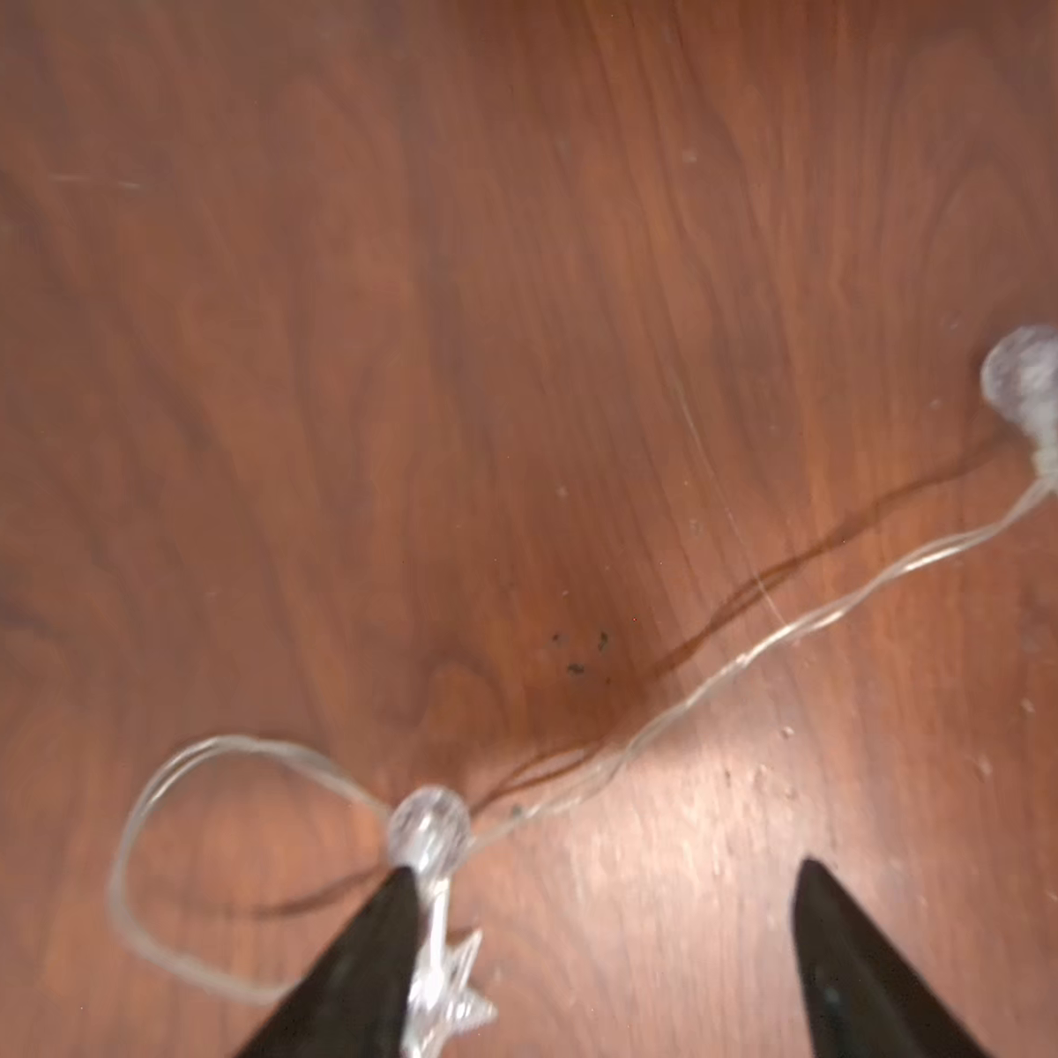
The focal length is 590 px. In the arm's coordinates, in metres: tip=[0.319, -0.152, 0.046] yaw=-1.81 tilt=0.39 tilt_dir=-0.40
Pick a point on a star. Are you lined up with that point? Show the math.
Star: pixel (446, 1008)
Spot straight below the gripper: (603, 773)
Error right in the picture ≈ -0.036 m
Error up in the picture ≈ -0.051 m
Picture right, in the arm's axes = (cos(yaw), sin(yaw)) = (cos(-1.81), sin(-1.81)) = (-0.237, -0.972)
Picture up, in the arm's axes = (-sin(yaw), cos(yaw)) = (0.972, -0.237)
Move = error right × picture right + error up × picture up = -0.036 × (-0.237, -0.972) + (-0.051) × (0.972, -0.237) = (-0.041, 0.047) m
New position = tip + move = (0.319, -0.152) + (-0.041, 0.047) = (0.278, -0.105) m
Distance to move = √((-0.041)² + 0.047²) = 0.062 m
Lined up (within 0.02 m)? 0.062 ≥ 0.02, so no
